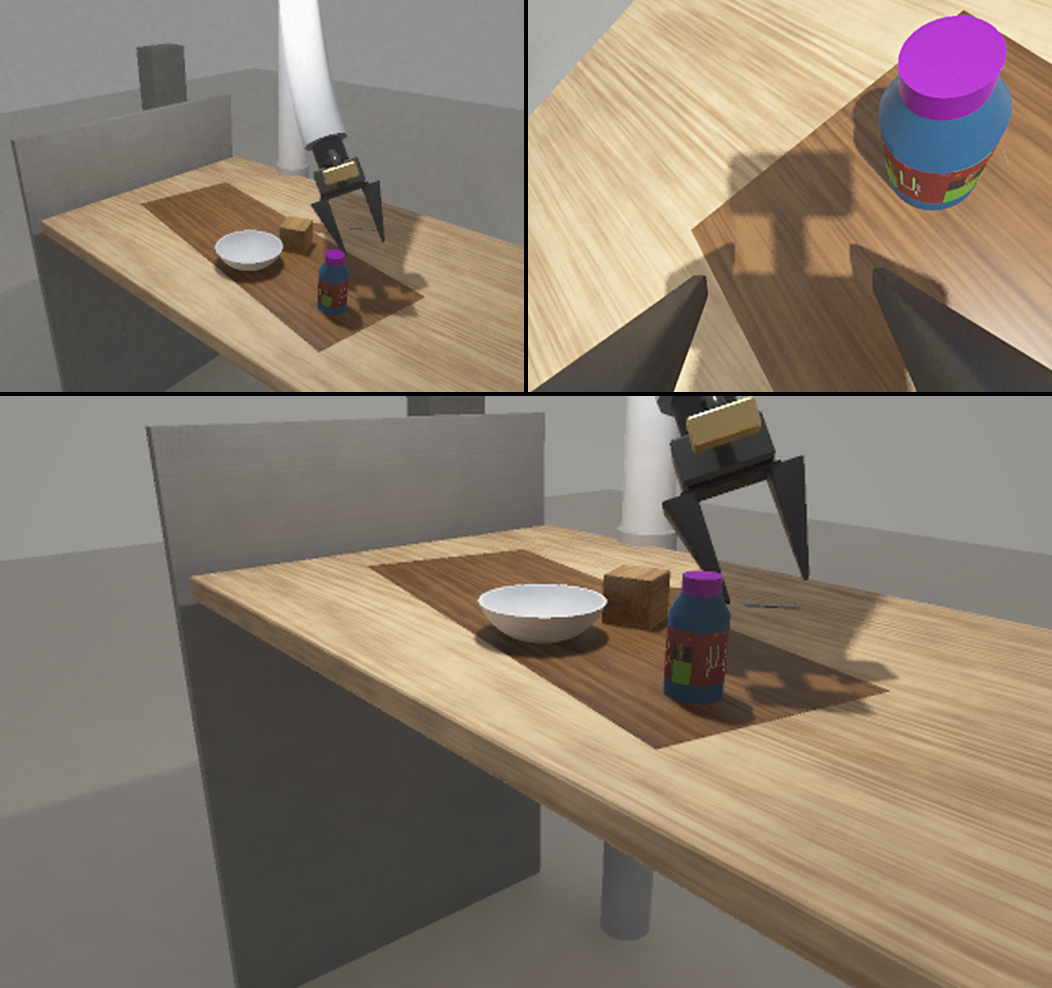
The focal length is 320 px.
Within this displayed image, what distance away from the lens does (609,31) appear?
0.335 m

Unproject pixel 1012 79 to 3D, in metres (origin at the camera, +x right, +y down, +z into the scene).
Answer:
(0.127, -0.067, 0.183)

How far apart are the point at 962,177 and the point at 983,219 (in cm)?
5.1

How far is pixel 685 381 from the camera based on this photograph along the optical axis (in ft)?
0.639

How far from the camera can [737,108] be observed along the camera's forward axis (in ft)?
0.806

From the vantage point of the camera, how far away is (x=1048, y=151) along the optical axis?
0.543ft

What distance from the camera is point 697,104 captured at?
26.1cm

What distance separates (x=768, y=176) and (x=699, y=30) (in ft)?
0.540

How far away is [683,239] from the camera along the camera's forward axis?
0.226m

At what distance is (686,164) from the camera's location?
0.806 feet

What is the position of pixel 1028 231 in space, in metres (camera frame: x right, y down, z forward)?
(0.118, 0.017, 0.158)

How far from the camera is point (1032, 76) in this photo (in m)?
0.180

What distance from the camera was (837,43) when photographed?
9.15 inches

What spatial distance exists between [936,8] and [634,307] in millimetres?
287

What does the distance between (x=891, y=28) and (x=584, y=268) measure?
28.5cm

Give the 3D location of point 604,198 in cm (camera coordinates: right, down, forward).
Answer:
(-15.1, 0.2, 26.4)

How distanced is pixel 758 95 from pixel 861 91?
7.7 cm
